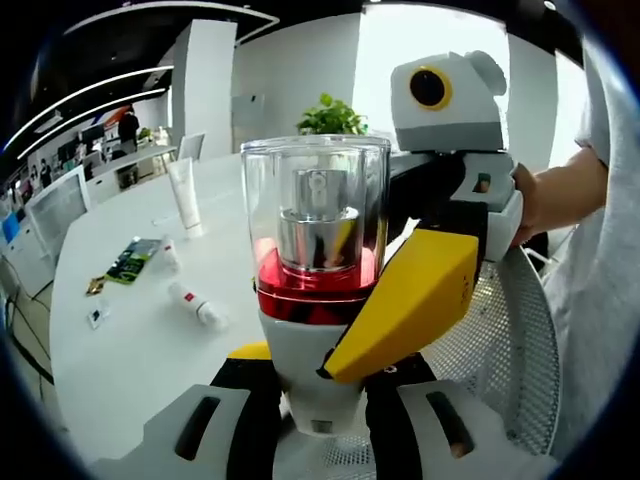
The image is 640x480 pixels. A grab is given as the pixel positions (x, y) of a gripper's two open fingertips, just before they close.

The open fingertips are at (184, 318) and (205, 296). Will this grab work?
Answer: Yes

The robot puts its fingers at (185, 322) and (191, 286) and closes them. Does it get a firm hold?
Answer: Yes

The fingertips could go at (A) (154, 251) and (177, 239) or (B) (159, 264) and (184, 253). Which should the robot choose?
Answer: B

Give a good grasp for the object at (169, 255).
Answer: [[161, 260], [180, 251]]

